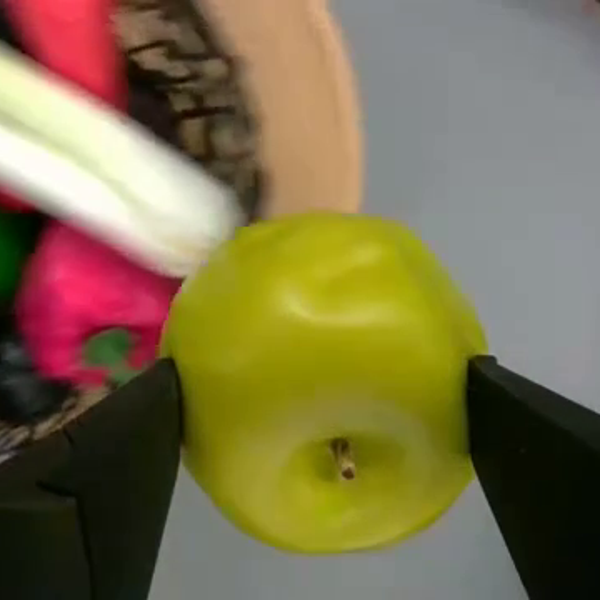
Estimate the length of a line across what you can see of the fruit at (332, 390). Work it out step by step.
True size ≈ 6.9 cm
Edge pixels: (298, 215), (363, 547)
Size in the image = √((363 - 298)² + (547 - 215)²) = 338 px
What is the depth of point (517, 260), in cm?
30.9
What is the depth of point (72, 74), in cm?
22.0
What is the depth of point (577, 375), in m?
0.321
